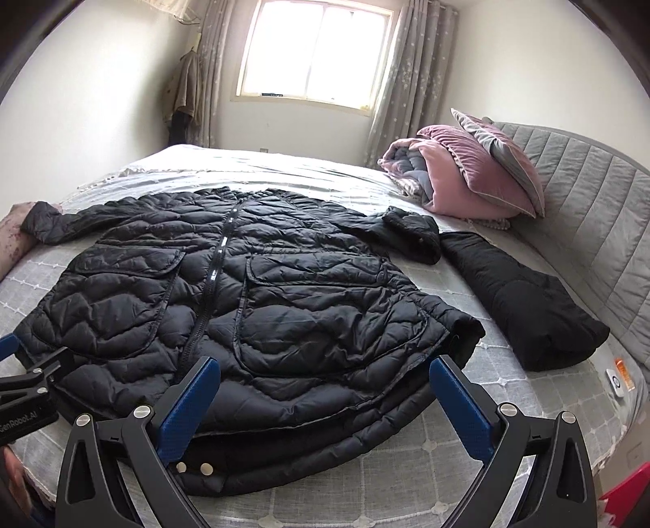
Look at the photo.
**In this image, which is closer: the spot at 452,101 or the spot at 409,344?
[1] the spot at 452,101 [2] the spot at 409,344**
2

**What's the depth of the spot at 420,164 in this frame?
[1] 101.7 cm [2] 216.1 cm**
1

**Estimate how far from the lens the spot at 340,337 is.
[1] 36.1 cm [2] 24.5 cm [3] 53.1 cm [4] 16.7 cm**
2

**I'm wondering how far the spot at 409,344 is from the spot at 452,101.
[1] 113.8 cm [2] 397.9 cm [3] 172.7 cm [4] 262.1 cm**
4

**The spot at 392,327 is how far from the spot at 420,164?
[1] 103.9 cm [2] 45.9 cm [3] 69.0 cm [4] 30.5 cm**
1

**Does the spot at 141,268 or the spot at 399,102 sit farther from the camera?
[1] the spot at 141,268 [2] the spot at 399,102**
2

**Checking: how far is the spot at 392,327 from my camera right now?
[1] 37.0 cm [2] 26.1 cm [3] 18.4 cm [4] 52.5 cm**
2

